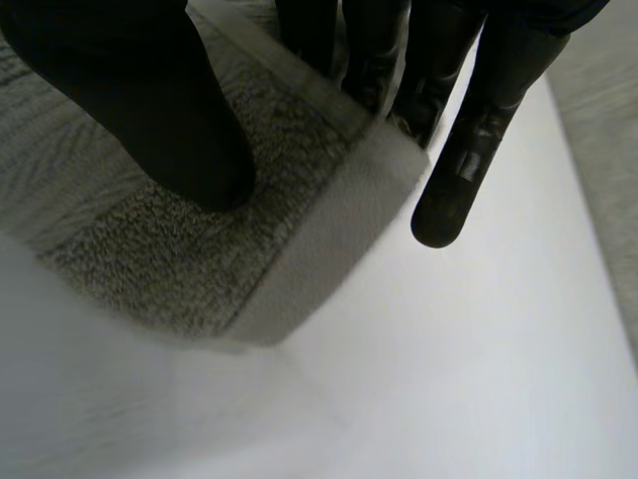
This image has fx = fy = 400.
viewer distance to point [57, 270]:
0.120 metres
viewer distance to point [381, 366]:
0.196 metres
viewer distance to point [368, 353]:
0.192 metres
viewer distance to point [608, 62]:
0.502 metres
